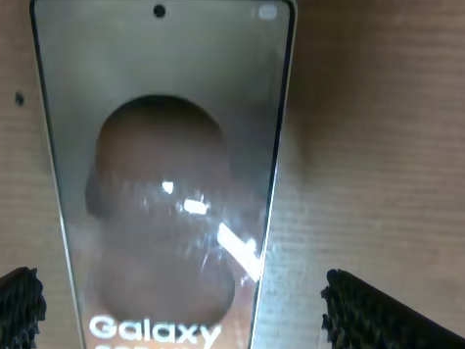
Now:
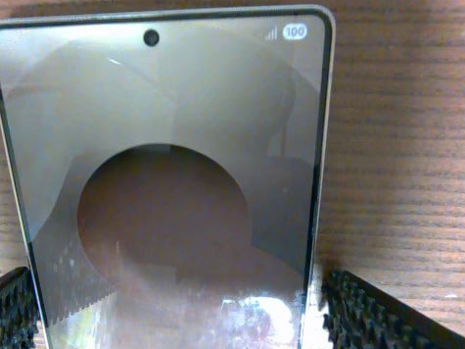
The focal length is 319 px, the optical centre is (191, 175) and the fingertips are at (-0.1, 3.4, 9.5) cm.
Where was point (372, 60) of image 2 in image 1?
[326, 39]
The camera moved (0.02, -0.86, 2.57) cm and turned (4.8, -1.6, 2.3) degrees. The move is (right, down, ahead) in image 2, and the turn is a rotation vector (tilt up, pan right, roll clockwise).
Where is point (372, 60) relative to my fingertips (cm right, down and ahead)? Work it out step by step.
Same point in image 1: (326, 39)
Lens distortion: small
With the camera's turn undone = (326, 39) rotated by (-4.8, 1.6, -2.3) degrees = (327, 63)
Parallax in x = 327 - 372 = -45 px
Pixels from centre = 327 - 191 = 136 px
Depth = (focal length · move right - pixels from centre · move ahead) / parallax = (319 · 0.02 - 136 · 2.57) / (-45) = (6.38 - 349.52) / (-45) = -343.14 / (-45) = 7.6 cm
Right of the camera = (x - centre x) · depth / focal length = (372 - 191) · 7.6 / 319 = 4.3 cm
Down from the camera = (y - centre y) · depth / focal length = (60 - 175) · 7.6 / 319 = -2.7 cm
From the fingertips = (right, down, depth) - fingertips = (4.3, -2.7, 7.6) - (-0.1, 3.4, 9.5) = (4.4, -6.1, -1.9) cm
If I closed now, would that point be between the fingertips? no
